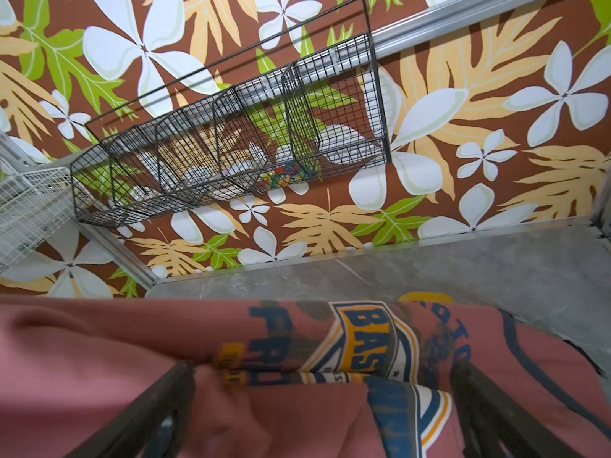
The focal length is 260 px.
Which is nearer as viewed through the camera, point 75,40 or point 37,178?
point 75,40

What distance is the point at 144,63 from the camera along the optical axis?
459 millimetres

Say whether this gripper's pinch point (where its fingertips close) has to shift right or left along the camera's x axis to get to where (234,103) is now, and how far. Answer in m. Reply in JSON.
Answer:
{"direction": "left", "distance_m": 0.123}

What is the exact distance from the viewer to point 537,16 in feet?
1.051

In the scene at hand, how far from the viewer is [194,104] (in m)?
0.458

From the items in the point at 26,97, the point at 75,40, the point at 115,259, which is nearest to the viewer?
the point at 75,40

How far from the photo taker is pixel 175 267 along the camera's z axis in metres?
0.856

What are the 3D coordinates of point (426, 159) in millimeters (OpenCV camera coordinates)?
(230, -123, 474)

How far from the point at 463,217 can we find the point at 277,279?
0.456 metres

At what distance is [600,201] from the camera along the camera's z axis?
1.470 ft

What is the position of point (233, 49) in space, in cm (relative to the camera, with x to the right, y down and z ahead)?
(-11.4, -26.8, 41.7)

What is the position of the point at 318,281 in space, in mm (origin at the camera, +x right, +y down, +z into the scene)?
(34, 116, 607)

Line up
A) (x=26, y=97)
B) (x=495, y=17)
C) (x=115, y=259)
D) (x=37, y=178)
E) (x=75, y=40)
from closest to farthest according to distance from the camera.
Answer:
(x=495, y=17) < (x=75, y=40) < (x=26, y=97) < (x=37, y=178) < (x=115, y=259)

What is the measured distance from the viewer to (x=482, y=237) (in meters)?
0.516

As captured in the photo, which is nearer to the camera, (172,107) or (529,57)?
(529,57)

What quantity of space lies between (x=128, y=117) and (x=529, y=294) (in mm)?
798

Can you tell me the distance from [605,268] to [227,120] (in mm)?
691

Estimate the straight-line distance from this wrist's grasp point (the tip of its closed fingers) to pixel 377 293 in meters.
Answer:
0.457

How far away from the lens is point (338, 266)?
0.616m

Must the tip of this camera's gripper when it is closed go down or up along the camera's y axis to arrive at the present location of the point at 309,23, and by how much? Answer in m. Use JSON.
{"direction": "up", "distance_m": 0.332}

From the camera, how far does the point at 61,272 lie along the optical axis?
70.9cm

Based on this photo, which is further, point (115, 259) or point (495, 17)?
point (115, 259)

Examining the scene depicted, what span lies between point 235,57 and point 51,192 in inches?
20.39

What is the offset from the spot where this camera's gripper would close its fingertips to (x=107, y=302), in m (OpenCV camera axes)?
(-0.097, -0.018, 0.032)

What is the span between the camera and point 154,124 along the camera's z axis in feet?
1.631

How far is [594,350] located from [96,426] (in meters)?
0.533
